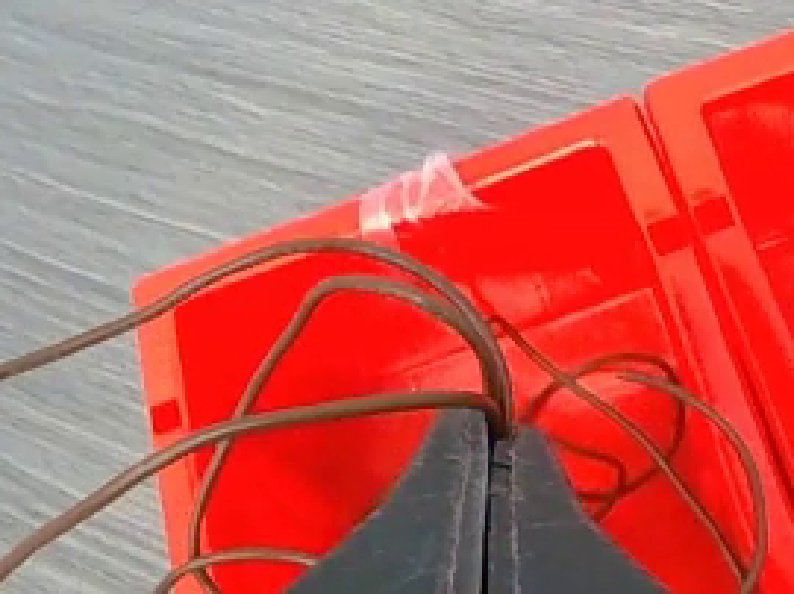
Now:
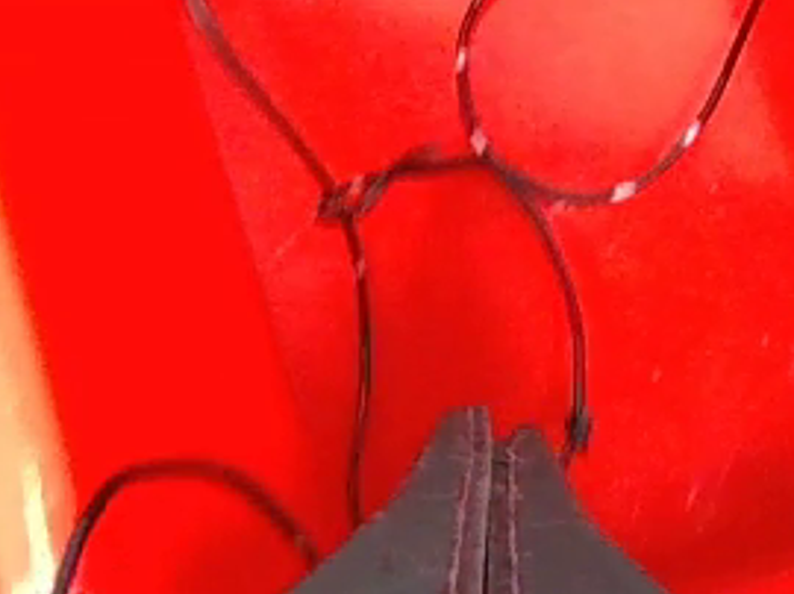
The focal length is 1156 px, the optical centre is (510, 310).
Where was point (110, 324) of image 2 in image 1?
out of view
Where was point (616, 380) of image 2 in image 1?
out of view
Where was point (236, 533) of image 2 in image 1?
out of view
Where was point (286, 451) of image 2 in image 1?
out of view
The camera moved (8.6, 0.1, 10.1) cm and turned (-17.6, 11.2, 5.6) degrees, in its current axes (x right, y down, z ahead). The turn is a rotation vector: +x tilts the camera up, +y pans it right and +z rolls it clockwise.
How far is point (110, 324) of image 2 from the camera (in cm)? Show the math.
Match in image 1: out of view, so can't triangulate
Depth ≈ 12.3 cm
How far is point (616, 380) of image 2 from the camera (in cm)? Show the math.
Match in image 1: out of view, so can't triangulate
Depth ≈ 17.6 cm
